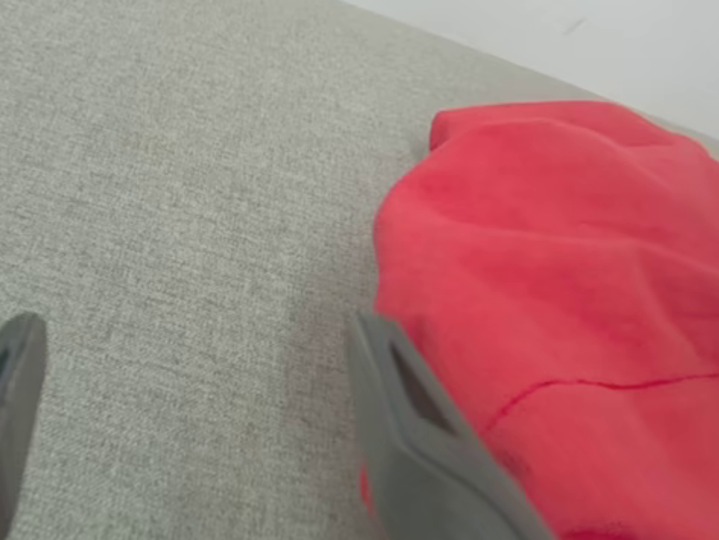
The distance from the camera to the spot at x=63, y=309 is 18cm.
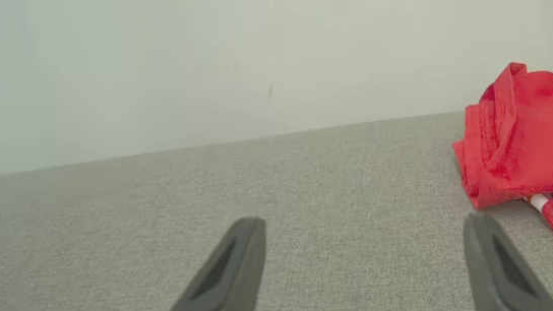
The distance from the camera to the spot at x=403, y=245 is 27cm.
